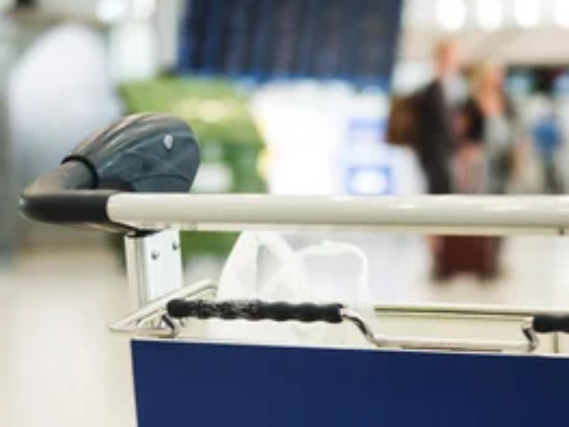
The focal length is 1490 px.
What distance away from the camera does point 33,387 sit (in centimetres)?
656

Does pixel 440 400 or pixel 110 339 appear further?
pixel 110 339

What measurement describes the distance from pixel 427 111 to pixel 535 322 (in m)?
9.20

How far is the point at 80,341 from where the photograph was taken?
791cm

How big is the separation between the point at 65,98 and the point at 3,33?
40.5 inches

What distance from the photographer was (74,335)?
8178 millimetres

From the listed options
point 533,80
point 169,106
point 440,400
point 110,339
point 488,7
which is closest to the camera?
point 440,400

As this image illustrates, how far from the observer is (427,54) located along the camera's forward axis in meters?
29.9

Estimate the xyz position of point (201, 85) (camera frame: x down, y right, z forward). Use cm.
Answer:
(-101, -65, 1178)

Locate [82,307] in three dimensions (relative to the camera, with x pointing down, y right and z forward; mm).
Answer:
(595, -1280, 9590)

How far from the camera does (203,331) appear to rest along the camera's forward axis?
104 inches

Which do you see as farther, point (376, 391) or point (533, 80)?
point (533, 80)

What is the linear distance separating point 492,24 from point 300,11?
23.9 m

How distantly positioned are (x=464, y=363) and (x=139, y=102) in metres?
9.62

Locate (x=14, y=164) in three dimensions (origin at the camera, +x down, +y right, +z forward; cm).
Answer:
(-41, -227, 1263)

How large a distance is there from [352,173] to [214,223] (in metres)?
11.3

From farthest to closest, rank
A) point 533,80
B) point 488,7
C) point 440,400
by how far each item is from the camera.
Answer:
1. point 488,7
2. point 533,80
3. point 440,400

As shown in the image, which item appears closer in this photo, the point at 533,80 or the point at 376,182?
the point at 376,182

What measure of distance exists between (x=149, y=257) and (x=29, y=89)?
35.6ft

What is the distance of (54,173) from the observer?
202 centimetres

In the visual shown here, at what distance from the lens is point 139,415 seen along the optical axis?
195 cm

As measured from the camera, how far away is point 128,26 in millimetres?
14376

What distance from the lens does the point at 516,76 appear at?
2980cm
